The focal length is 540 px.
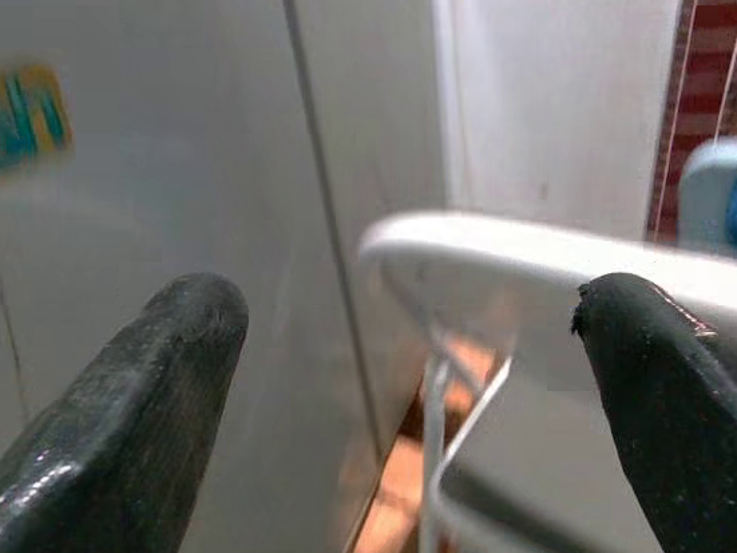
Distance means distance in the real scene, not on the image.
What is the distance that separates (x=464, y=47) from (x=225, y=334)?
0.796m

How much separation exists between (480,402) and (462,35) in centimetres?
52.2

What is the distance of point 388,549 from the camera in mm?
702

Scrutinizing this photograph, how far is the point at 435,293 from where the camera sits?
0.342 metres

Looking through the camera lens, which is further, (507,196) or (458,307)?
(507,196)

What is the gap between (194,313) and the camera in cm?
8.1

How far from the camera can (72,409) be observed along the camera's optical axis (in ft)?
0.198

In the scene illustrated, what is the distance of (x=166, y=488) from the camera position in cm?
7.0

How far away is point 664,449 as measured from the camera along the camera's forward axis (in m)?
0.074

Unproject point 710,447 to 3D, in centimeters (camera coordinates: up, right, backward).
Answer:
(-2.1, 4.2, -6.4)

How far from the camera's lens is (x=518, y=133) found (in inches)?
32.13

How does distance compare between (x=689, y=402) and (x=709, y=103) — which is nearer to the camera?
(x=689, y=402)

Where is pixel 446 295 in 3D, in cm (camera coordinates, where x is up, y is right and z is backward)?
(-1.2, 4.8, -33.4)

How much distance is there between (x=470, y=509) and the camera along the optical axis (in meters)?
0.506

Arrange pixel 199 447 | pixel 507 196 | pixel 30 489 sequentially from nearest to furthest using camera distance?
pixel 30 489 < pixel 199 447 < pixel 507 196

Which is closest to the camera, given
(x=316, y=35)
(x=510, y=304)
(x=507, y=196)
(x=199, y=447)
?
(x=199, y=447)

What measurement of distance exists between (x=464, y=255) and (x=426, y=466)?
36.8 centimetres

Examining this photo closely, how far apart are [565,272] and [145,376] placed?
0.208 m

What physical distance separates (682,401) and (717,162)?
0.559 metres

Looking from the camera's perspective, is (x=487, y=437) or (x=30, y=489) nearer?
(x=30, y=489)

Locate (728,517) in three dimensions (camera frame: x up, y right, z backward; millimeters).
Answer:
(-28, 42, -62)

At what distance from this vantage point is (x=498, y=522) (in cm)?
48.9

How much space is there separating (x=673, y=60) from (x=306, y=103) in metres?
0.470
